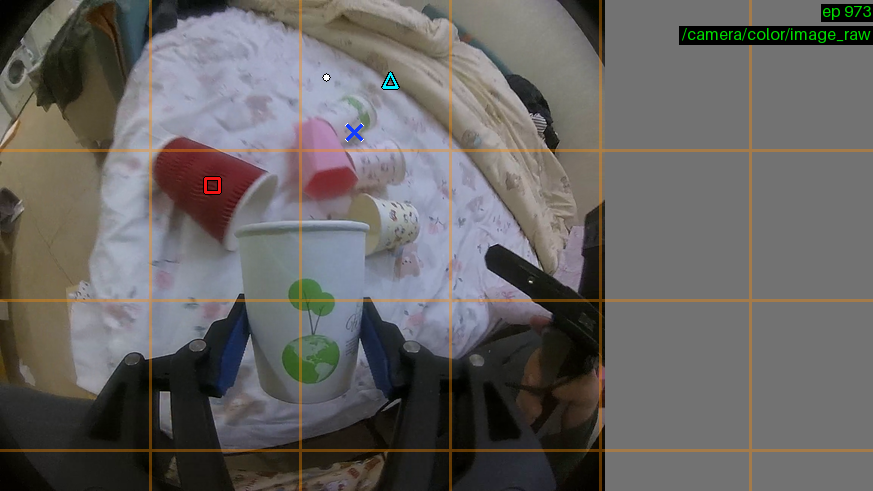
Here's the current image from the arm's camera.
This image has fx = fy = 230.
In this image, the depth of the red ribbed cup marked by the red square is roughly 18.3 centimeters.
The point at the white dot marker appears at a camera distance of 39.1 centimeters.
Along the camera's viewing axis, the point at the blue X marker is 30.1 centimeters out.
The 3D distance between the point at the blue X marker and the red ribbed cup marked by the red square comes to 22.1 centimeters.
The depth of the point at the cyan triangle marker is 42.7 centimeters.
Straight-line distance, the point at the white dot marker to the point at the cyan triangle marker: 16.9 centimeters.
